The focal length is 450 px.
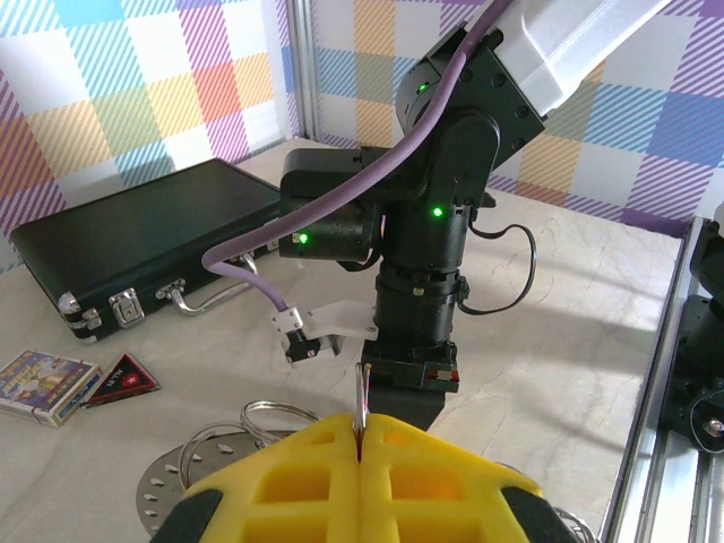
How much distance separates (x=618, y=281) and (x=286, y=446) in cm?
56.1

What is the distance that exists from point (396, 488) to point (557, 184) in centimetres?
77.6

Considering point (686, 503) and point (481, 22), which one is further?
point (686, 503)

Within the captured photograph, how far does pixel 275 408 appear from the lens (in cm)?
39.9

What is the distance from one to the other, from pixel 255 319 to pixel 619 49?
60.4cm

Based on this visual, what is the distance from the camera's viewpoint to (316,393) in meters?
0.411

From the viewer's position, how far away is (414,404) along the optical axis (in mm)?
313

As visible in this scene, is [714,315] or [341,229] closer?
[341,229]

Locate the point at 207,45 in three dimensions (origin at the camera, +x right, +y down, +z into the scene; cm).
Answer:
(-24.9, -38.2, 74.1)

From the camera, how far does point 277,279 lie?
1.793ft

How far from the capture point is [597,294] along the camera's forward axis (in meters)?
0.512

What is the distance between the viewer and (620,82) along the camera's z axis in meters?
0.621

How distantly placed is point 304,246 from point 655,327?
0.406m

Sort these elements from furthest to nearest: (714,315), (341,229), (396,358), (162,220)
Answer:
1. (162,220)
2. (714,315)
3. (396,358)
4. (341,229)

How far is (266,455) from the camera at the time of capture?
7.4 centimetres

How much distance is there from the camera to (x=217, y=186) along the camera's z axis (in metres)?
0.610

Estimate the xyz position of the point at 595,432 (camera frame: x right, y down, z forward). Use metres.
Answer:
(0.203, 0.135, 0.372)
